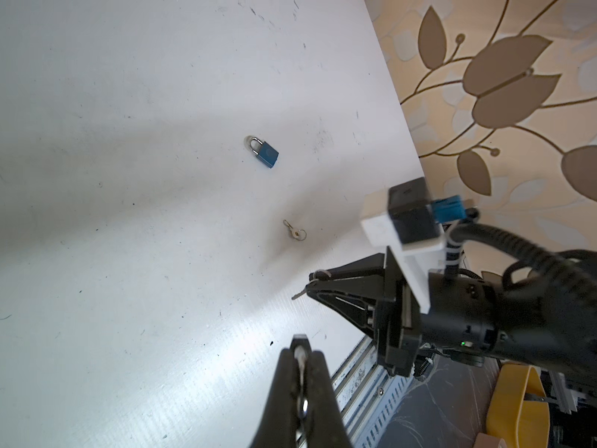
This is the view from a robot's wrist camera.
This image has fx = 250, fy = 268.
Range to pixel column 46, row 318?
200 millimetres.
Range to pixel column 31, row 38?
220 millimetres.
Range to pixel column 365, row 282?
222 millimetres.
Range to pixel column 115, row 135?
245 millimetres.
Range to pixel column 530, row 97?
463 millimetres.
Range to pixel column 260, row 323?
300 millimetres.
